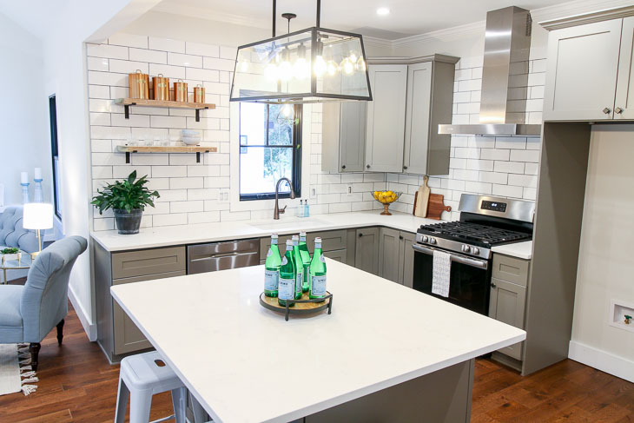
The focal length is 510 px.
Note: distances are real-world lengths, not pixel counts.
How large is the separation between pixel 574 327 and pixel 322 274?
273 centimetres

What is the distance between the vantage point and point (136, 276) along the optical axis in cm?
367

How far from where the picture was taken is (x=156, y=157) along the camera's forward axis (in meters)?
4.19

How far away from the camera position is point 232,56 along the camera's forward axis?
14.5ft

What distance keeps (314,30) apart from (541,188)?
2.27 meters

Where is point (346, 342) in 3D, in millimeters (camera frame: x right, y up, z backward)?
(113, -510, -1973)

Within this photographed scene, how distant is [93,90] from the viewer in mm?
3844

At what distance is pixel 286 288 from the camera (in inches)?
86.5

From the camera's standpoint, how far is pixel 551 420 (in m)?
3.13

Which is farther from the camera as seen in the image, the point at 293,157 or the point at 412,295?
the point at 293,157

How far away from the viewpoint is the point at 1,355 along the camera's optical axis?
382cm

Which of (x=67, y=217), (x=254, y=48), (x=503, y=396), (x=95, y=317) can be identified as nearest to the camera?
(x=254, y=48)

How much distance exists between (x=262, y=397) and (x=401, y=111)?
3.83m

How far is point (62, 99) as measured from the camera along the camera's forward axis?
470 cm

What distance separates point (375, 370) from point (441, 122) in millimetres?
3468

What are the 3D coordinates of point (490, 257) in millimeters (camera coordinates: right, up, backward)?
(1288, -342, -3768)

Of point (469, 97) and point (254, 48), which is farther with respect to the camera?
point (469, 97)

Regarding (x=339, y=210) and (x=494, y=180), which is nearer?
(x=494, y=180)

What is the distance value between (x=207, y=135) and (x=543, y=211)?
2.76 meters

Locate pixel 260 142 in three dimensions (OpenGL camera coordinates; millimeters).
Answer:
(-541, 661, -4824)

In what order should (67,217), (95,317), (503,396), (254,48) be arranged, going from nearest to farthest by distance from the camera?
1. (254,48)
2. (503,396)
3. (95,317)
4. (67,217)

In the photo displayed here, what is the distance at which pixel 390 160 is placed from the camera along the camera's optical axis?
502 cm

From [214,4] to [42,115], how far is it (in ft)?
11.8
